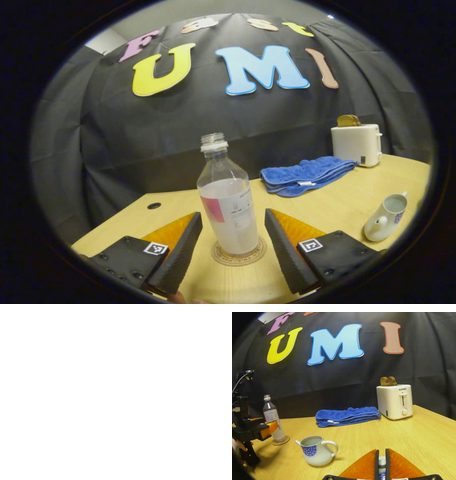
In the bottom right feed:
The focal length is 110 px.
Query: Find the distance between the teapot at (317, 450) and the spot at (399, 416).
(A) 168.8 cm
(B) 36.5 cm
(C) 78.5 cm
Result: B
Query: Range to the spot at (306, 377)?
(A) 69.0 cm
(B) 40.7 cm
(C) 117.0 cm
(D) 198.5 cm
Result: A
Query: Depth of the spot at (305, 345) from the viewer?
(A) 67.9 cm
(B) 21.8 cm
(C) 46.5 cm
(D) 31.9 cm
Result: A
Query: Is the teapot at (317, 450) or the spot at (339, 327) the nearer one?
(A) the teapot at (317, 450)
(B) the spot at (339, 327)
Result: A
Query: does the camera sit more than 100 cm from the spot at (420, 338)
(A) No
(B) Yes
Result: A
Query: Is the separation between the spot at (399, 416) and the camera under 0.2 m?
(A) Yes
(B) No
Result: B
